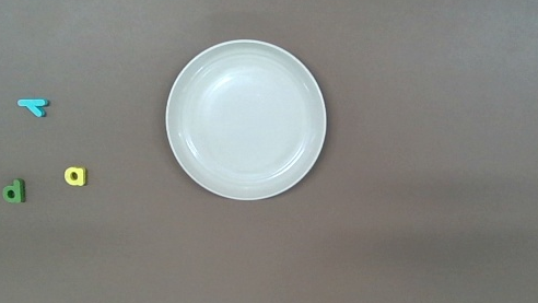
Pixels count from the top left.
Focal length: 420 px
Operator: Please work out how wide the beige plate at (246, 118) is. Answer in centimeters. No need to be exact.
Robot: 20
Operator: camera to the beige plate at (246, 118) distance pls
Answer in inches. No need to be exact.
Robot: 21
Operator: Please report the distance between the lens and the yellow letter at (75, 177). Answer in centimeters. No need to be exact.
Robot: 57
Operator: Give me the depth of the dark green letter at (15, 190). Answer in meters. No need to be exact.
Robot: 0.56
